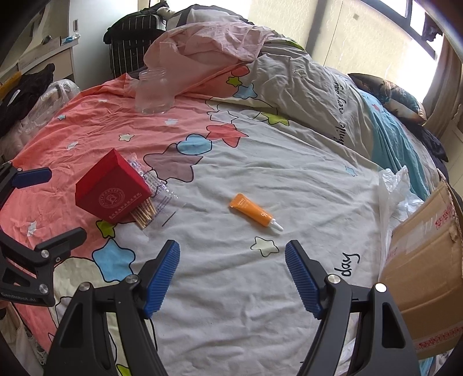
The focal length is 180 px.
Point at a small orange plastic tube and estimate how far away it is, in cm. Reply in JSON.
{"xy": [240, 202], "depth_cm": 23.0}
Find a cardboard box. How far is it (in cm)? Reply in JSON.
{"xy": [111, 189], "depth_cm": 15.3}
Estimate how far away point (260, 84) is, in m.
0.376
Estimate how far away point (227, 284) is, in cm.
17.2
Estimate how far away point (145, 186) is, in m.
0.190
